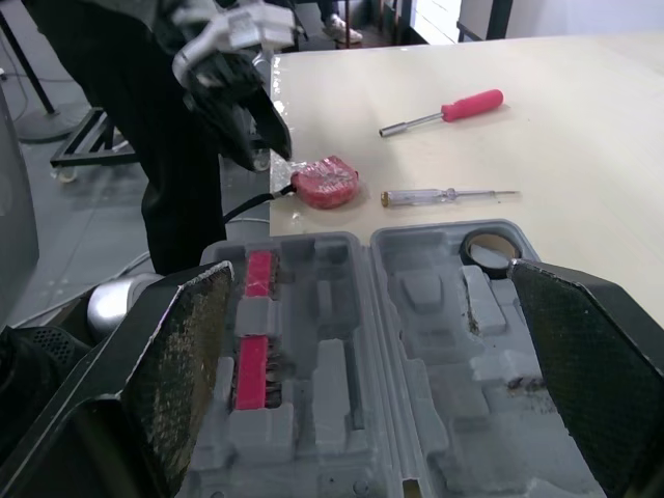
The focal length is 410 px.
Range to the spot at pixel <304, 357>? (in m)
About 0.248 m.

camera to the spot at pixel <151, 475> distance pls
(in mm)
Its depth is about 60 mm.

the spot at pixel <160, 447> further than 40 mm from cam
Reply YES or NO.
YES

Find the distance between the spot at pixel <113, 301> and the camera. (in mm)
Roughly 350 mm.

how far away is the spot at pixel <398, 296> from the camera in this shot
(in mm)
Depth: 284 mm.

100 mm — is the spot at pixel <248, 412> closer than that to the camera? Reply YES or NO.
NO

